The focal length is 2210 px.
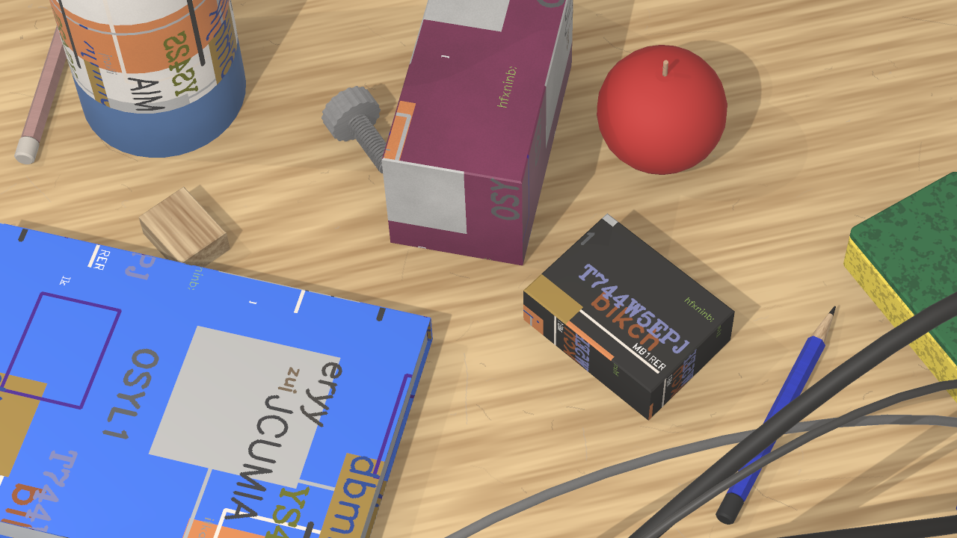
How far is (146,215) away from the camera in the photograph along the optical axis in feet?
3.653

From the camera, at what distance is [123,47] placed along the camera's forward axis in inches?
42.16

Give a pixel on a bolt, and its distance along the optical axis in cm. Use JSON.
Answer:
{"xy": [356, 121], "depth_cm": 113.9}

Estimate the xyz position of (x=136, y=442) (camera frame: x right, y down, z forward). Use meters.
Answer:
(-0.161, 0.082, 1.041)

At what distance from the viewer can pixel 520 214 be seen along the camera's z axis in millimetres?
1071

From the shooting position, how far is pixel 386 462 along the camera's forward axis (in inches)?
41.39

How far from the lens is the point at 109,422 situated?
104.7 centimetres

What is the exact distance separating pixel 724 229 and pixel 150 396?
11.86 inches

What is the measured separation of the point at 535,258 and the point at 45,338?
246 mm

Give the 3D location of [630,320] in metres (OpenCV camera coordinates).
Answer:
(0.073, 0.025, 1.061)

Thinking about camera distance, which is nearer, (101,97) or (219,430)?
(219,430)

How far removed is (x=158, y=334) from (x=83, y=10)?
0.160 metres

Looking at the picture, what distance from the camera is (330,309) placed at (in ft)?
3.532

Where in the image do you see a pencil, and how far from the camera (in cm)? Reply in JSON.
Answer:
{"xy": [783, 397], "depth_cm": 106.1}

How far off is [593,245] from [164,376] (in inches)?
8.58

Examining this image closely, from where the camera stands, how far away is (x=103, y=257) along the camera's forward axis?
3.593 feet

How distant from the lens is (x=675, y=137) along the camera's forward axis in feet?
3.594

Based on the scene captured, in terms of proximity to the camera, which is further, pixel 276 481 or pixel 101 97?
pixel 101 97

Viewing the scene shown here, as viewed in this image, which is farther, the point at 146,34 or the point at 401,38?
the point at 401,38
